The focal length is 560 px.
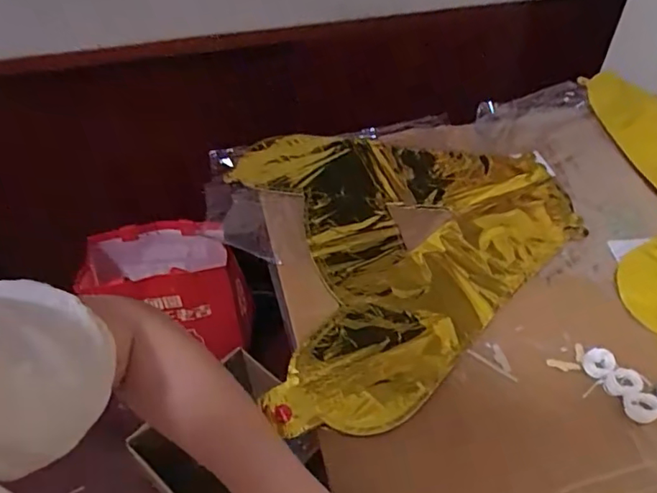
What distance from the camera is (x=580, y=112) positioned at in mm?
709

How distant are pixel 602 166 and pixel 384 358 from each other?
14.88 inches

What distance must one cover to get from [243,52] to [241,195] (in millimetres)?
471

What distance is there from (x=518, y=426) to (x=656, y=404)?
114 millimetres

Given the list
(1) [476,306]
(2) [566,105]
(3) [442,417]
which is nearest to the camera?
(3) [442,417]

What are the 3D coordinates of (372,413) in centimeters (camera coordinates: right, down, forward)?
(3.6, 13.5, 45.0)

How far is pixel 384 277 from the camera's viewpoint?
546 mm

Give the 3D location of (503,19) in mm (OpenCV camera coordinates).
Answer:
(302, -392, 957)

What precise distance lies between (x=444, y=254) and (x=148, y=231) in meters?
0.759

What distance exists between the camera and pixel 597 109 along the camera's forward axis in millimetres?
712

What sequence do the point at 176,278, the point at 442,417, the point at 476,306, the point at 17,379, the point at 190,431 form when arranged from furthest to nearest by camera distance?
the point at 176,278
the point at 476,306
the point at 442,417
the point at 190,431
the point at 17,379

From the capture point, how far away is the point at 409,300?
1.716 feet

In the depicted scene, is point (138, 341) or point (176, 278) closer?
point (138, 341)

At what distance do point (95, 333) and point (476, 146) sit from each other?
1.638 ft

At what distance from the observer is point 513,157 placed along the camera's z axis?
26.19 inches

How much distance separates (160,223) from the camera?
1119 mm

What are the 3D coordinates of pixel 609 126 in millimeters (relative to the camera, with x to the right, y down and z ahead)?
(351, -150, 694)

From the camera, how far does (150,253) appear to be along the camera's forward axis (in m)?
1.171

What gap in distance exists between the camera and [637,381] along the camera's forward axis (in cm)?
46.2

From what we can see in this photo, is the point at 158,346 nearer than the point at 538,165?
Yes

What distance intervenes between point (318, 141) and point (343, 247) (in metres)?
0.193

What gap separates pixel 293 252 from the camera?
562 millimetres

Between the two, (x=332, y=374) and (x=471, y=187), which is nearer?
(x=332, y=374)
